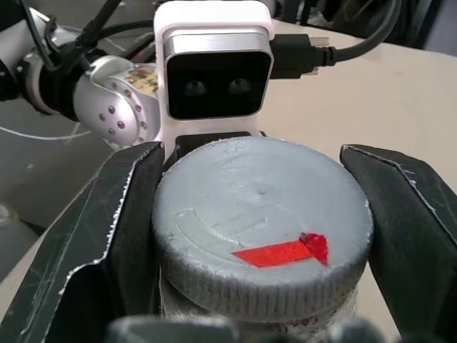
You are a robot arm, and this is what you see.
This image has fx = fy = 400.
Q: how wide is the grey lid, more than 2 centimeters?
A: yes
